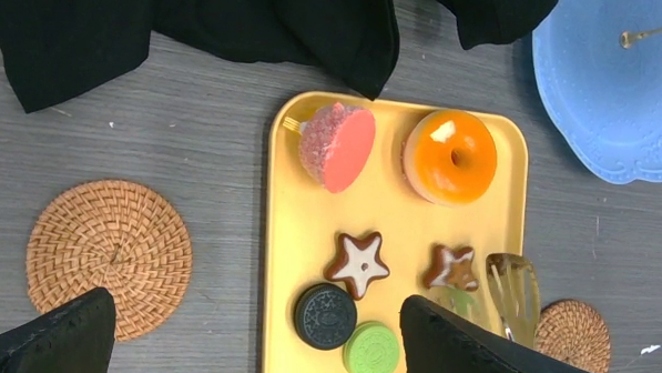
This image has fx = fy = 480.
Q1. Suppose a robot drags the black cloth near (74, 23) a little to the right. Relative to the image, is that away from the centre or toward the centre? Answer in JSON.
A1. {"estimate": "toward the centre"}

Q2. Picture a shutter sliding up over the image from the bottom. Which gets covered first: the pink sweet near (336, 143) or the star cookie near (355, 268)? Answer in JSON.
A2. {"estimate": "the star cookie"}

